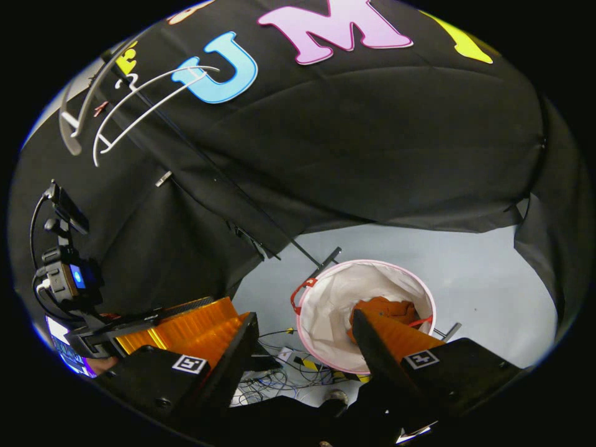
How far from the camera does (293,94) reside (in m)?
0.54

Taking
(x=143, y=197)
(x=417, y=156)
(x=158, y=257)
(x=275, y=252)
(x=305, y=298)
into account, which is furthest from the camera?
(x=275, y=252)

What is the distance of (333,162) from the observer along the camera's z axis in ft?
2.61

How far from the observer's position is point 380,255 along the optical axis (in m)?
1.08

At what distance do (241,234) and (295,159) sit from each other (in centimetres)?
69.9

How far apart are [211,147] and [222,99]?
0.986 ft

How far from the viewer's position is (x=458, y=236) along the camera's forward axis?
0.89 meters

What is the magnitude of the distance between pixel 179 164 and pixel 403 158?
101.7 cm

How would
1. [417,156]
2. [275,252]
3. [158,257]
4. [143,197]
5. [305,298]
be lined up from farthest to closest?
[275,252]
[158,257]
[143,197]
[417,156]
[305,298]

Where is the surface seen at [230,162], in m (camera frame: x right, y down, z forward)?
(-0.323, -0.333, 0.878)

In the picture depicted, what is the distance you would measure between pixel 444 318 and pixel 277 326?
0.90 m

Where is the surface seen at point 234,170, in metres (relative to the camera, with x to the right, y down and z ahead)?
(-0.309, -0.296, 0.913)

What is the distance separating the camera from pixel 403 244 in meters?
1.05

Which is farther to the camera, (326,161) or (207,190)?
(207,190)

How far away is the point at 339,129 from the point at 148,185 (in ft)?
3.03

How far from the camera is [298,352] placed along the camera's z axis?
2.639ft

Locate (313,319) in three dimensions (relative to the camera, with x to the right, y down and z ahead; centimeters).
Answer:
(4.6, 33.5, 54.9)

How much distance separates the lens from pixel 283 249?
1399 mm

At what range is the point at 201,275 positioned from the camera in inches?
44.50

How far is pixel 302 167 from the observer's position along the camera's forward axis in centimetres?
85.5

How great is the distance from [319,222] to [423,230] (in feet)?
2.23

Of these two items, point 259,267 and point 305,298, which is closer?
point 305,298

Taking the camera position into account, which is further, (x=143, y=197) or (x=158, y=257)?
(x=158, y=257)
